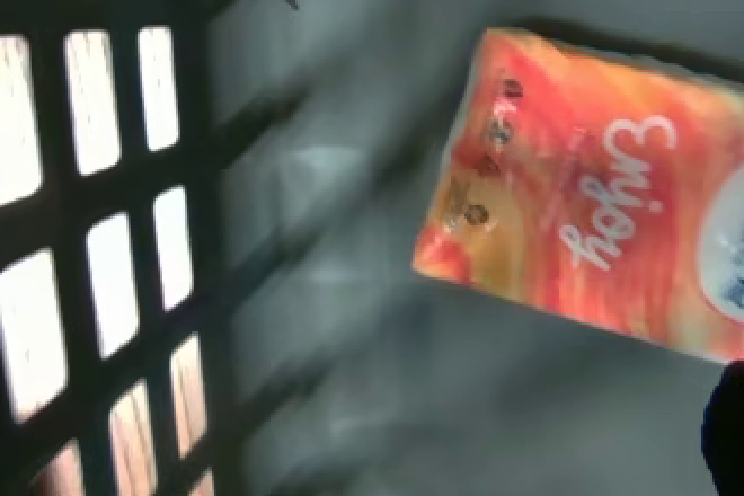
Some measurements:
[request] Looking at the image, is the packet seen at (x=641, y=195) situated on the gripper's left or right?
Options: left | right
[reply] right
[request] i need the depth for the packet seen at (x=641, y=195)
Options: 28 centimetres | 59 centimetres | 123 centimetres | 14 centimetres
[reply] 14 centimetres
